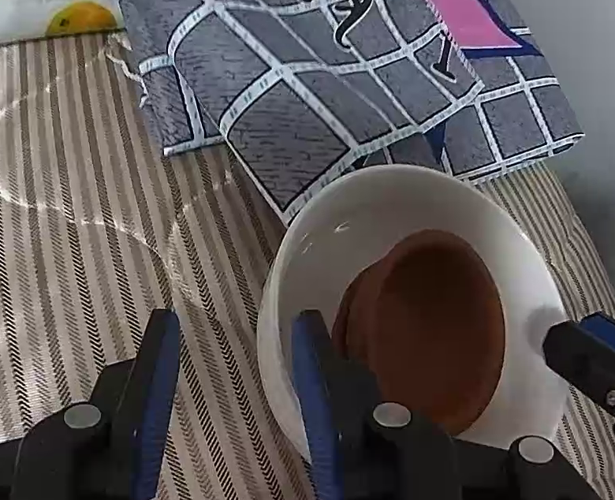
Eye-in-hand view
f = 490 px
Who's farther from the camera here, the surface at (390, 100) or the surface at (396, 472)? The surface at (390, 100)
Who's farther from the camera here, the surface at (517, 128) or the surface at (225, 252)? The surface at (517, 128)
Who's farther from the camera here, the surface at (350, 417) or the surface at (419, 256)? The surface at (419, 256)
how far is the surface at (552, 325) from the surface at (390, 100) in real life 13.1 centimetres
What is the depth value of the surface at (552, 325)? 17.6 centimetres
